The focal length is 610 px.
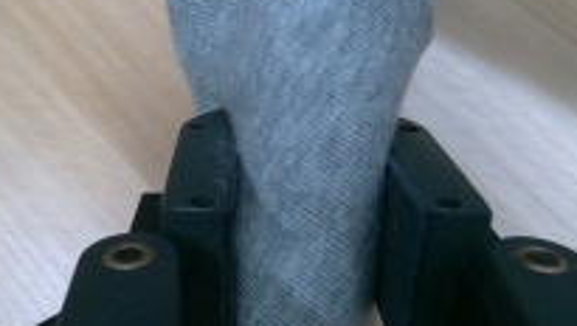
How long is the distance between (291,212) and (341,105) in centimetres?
1.6

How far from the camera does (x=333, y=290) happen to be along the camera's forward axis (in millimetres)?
85

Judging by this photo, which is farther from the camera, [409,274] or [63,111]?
[63,111]

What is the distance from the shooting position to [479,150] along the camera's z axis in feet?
0.450

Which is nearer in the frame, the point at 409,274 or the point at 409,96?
the point at 409,274

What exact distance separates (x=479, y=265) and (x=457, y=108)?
0.237 feet

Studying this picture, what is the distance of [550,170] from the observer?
0.440ft

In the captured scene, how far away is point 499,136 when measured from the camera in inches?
5.42

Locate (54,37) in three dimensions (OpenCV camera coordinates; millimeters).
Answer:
(-63, -34, 159)

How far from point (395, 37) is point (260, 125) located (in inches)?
0.86

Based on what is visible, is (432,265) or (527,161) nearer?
(432,265)

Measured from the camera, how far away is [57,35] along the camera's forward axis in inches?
6.29

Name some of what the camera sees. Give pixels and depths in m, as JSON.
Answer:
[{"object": "folded grey sock", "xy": [305, 15], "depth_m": 0.081}]

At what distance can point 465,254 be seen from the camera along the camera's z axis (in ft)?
0.253

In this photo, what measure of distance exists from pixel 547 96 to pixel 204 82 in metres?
0.083

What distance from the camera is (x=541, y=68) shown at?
0.142 metres

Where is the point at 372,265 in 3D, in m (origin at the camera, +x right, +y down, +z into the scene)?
(0.012, 0.015, 0.090)

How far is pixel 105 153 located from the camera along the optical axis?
147 mm
